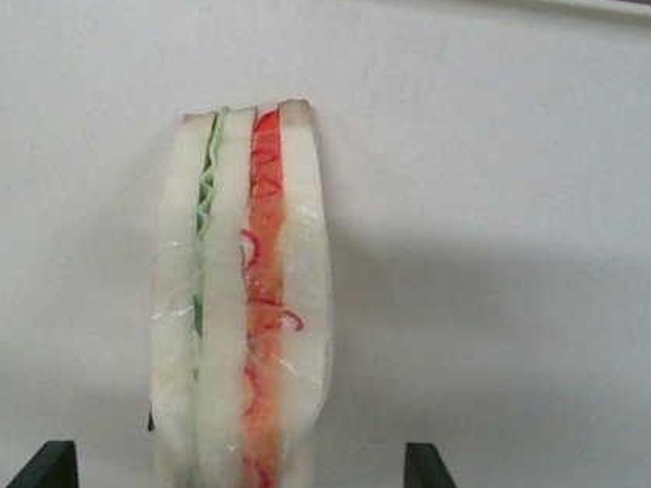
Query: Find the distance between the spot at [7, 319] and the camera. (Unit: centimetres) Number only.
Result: 23.0
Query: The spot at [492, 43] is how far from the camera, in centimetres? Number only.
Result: 21.7
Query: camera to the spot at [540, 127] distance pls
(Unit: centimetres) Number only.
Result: 22.4
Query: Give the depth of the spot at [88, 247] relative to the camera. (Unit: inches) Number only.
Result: 8.9
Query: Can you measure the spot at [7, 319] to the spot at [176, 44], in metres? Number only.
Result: 0.125
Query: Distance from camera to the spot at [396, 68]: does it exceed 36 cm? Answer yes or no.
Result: no
